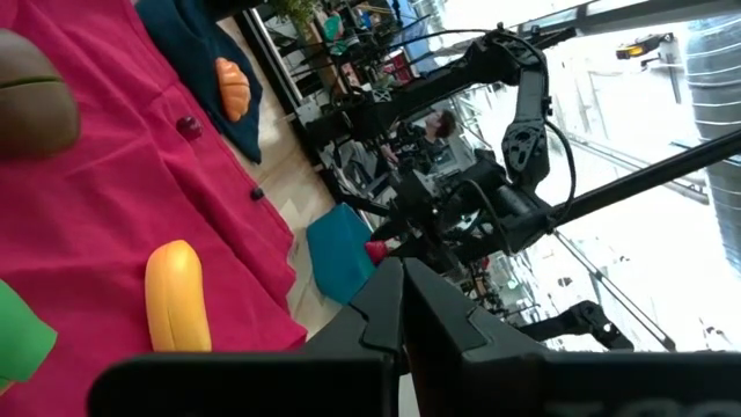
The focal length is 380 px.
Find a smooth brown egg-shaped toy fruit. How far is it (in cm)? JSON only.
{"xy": [39, 114], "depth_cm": 18.5}
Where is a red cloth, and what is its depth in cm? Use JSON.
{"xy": [145, 189], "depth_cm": 27.4}
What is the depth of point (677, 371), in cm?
3.5
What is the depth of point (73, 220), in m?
0.219
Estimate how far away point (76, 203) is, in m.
0.224
